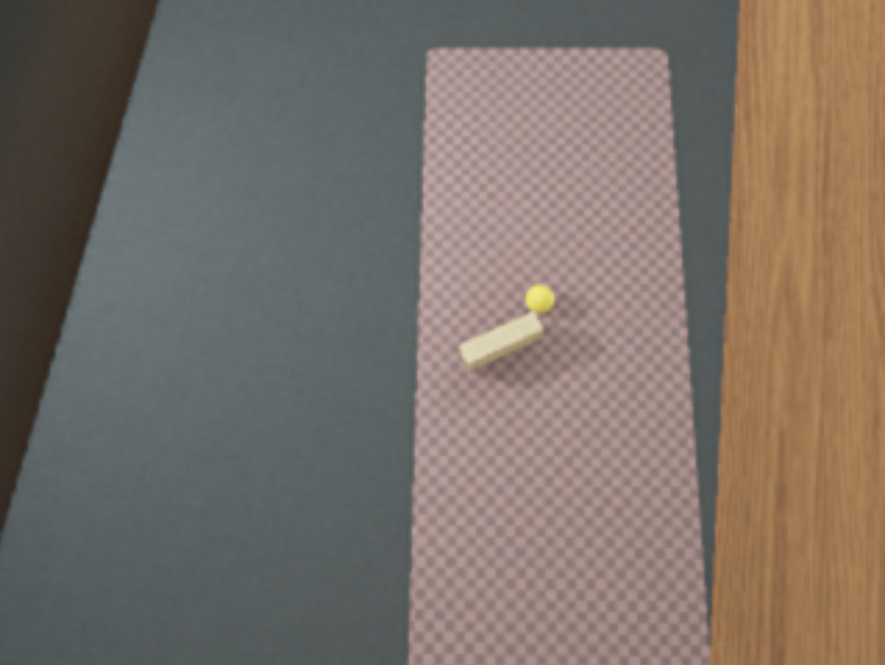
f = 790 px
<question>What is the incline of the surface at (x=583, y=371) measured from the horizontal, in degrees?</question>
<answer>0</answer>
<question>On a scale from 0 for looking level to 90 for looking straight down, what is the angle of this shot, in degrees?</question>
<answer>76</answer>
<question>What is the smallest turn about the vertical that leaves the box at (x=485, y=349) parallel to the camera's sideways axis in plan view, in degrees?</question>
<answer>25</answer>
